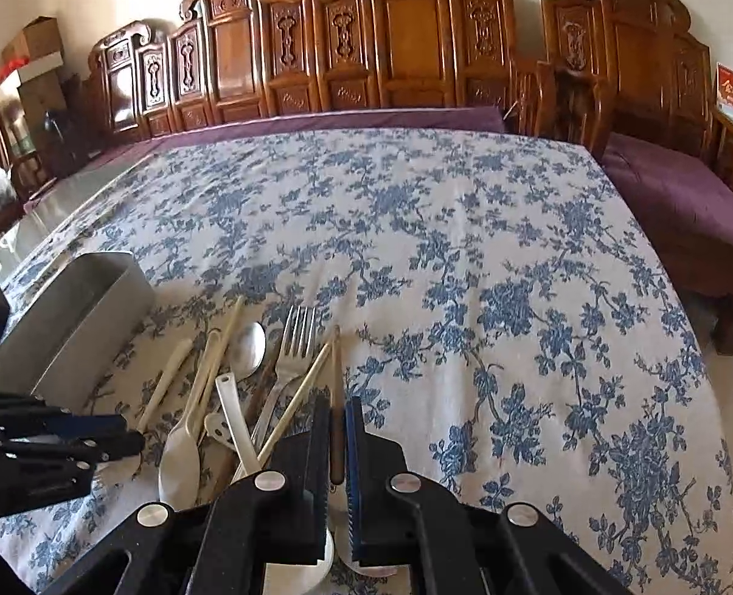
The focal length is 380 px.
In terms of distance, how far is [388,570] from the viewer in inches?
6.27

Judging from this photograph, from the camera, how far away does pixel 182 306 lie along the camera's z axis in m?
0.34

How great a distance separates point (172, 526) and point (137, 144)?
1890mm

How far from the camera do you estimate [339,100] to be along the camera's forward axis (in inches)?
48.46

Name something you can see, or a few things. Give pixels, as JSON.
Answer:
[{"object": "brown chopstick", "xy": [337, 392]}]

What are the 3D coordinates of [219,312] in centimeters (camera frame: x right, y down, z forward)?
(-13.4, 1.3, 32.4)

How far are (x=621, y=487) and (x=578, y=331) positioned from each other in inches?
5.23

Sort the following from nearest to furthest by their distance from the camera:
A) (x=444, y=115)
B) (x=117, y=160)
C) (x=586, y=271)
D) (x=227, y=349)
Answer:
(x=227, y=349)
(x=586, y=271)
(x=444, y=115)
(x=117, y=160)

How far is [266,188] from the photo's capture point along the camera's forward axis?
510mm

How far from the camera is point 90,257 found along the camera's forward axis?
13.44 inches

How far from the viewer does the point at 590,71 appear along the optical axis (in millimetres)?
933

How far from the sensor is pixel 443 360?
264mm

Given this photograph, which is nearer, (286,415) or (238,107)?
(286,415)

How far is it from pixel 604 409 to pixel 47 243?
86.0 cm

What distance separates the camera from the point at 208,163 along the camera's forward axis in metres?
0.64

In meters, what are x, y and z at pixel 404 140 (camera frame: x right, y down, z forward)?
(0.068, -0.271, 0.608)

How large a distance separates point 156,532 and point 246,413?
195 mm
